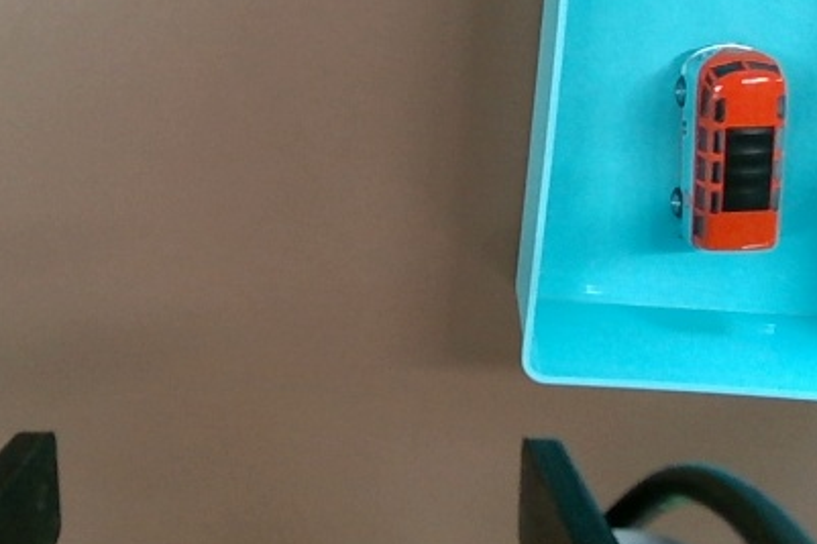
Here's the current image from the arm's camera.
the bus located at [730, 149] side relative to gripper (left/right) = right
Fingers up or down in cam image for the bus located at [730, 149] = up
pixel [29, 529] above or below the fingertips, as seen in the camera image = below
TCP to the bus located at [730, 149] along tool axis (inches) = 11.4
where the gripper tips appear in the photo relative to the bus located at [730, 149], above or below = below
